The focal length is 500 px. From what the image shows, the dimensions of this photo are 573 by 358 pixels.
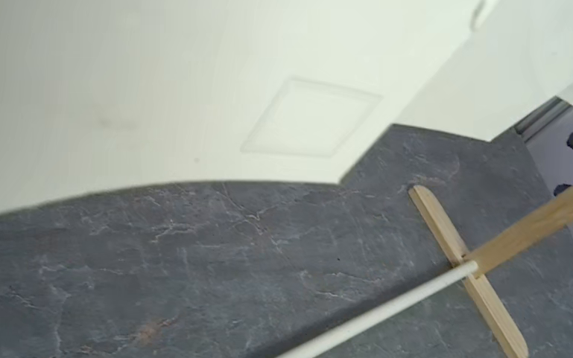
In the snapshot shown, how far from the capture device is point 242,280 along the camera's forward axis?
43.8 centimetres

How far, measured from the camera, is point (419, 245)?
0.59 meters

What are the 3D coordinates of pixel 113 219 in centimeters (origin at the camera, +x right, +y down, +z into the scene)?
(-13.9, 3.1, 40.7)

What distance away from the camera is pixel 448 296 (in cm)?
56.2

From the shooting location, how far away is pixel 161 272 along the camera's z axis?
1.321 feet

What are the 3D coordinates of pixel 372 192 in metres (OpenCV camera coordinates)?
(0.103, 0.015, 0.597)

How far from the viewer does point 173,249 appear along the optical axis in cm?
41.9

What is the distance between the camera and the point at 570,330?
65.1 cm

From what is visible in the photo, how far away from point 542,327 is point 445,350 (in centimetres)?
18.8

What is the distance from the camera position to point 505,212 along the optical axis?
729mm

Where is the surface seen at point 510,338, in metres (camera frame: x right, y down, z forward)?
(0.252, 0.169, 0.564)

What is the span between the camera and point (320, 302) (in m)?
0.47

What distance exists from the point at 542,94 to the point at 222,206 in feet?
0.99

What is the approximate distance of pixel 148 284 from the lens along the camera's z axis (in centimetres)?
39.2
